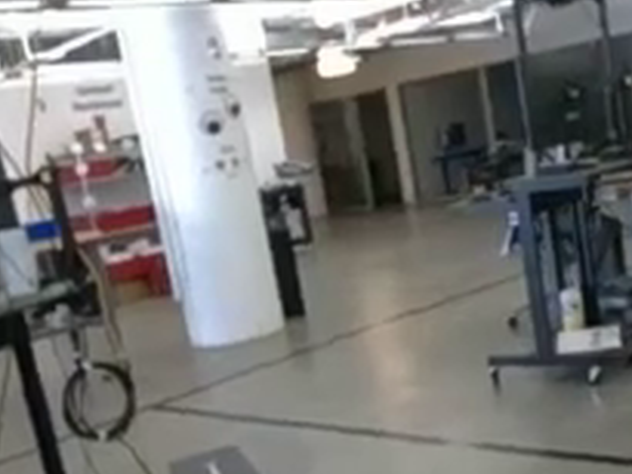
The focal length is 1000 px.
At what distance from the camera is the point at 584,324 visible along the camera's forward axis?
407.4cm

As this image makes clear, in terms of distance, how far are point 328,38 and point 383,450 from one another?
239.7 cm

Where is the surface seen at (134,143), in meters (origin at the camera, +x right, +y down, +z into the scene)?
(-0.891, -0.451, 5.143)

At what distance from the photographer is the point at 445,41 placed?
520.9cm

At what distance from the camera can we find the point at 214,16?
5044 mm

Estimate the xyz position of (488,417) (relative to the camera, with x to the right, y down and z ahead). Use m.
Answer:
(0.654, 0.680, 3.688)

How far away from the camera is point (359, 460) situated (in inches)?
139.41

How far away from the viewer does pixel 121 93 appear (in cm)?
512.4

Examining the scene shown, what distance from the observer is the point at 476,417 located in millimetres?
3722

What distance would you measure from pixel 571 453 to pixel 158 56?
2.83m

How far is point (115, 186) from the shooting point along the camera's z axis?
200.21 inches

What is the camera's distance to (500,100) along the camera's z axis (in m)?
5.22

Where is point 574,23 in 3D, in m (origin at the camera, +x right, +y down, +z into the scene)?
(1.282, -1.044, 4.999)

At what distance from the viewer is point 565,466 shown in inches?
122.14
